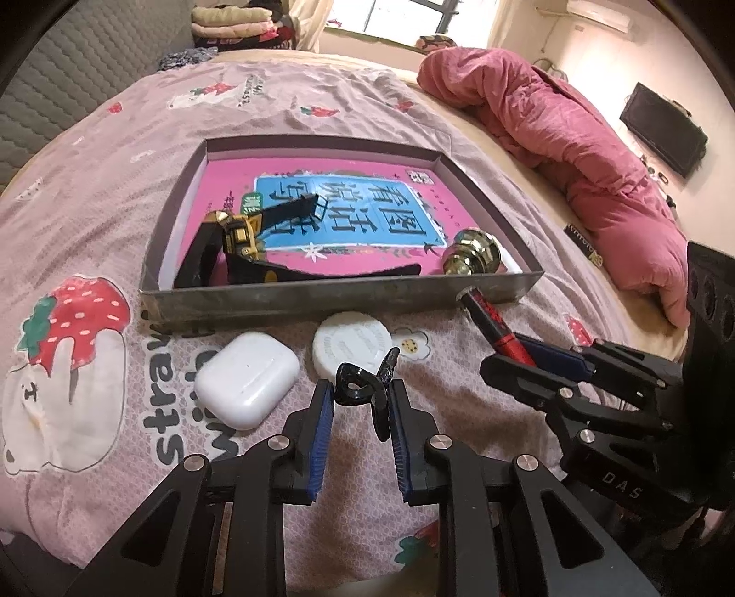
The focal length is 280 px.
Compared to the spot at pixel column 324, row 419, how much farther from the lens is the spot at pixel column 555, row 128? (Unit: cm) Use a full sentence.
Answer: The front-to-back separation from the spot at pixel column 324, row 419 back to the spot at pixel column 555, row 128 is 34.4 cm.
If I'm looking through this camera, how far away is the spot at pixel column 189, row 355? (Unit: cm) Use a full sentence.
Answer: The spot at pixel column 189, row 355 is at a depth of 14.4 cm.
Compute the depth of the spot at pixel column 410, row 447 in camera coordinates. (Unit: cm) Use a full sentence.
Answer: Along the camera's viewing axis, the spot at pixel column 410, row 447 is 7.9 cm out.
